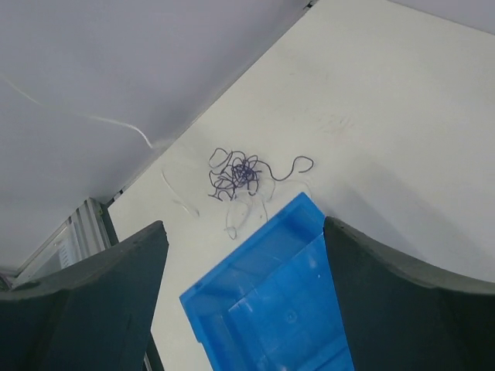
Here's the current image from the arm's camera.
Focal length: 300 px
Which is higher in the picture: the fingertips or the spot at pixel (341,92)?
The spot at pixel (341,92)
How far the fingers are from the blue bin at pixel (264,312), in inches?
Around 12.8 in
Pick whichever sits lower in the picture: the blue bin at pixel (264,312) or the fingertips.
The blue bin at pixel (264,312)
